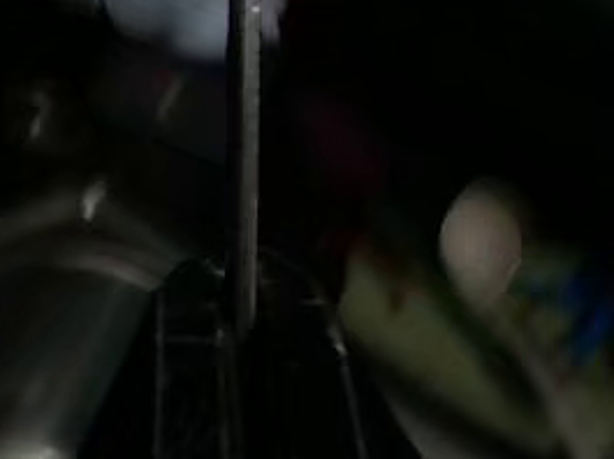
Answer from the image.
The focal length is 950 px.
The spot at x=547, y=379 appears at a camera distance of 67.1 centimeters.
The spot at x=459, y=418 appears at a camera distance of 61.3 centimeters.
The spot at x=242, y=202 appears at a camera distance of 9.6 centimeters.
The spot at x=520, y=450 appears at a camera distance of 61.4 centimeters.
